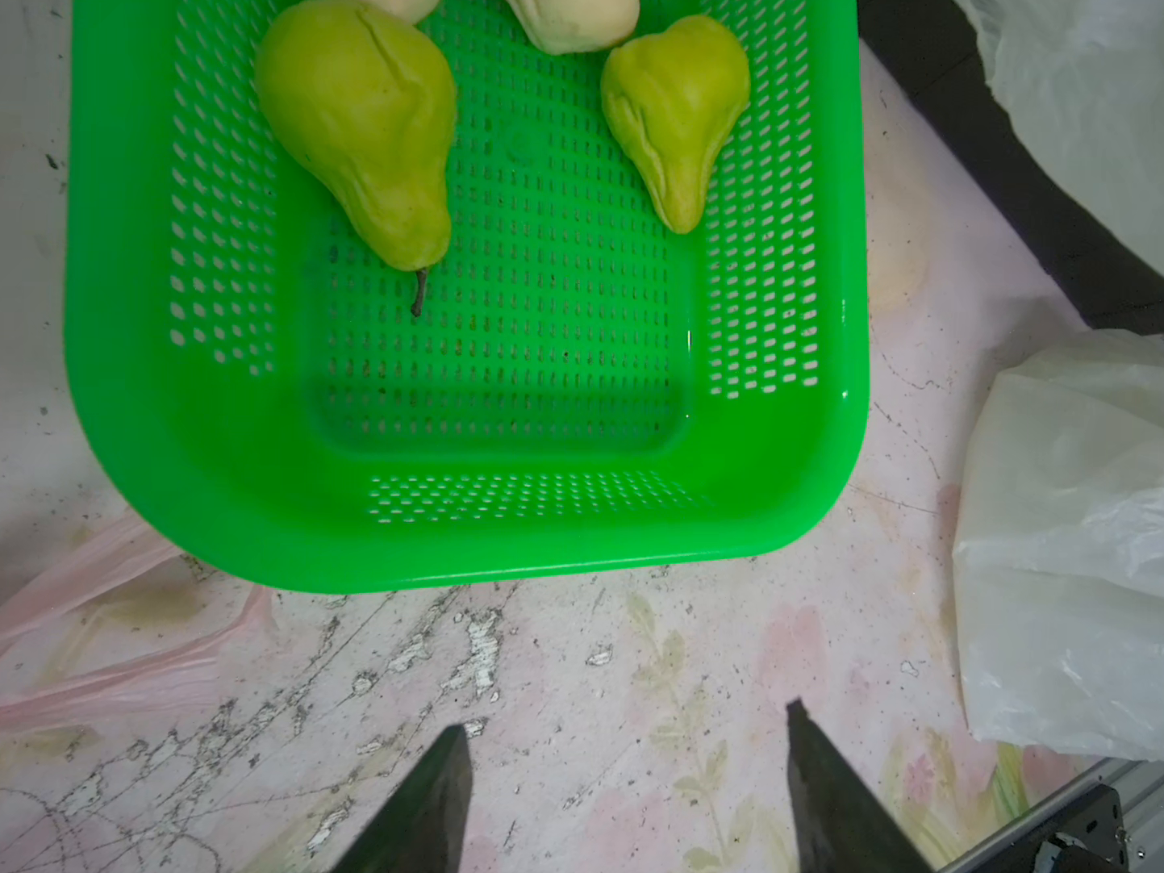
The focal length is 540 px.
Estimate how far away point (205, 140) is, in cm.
17.1
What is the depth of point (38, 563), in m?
0.20
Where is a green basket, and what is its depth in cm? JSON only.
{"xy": [611, 408], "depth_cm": 29.1}
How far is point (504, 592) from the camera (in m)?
0.27
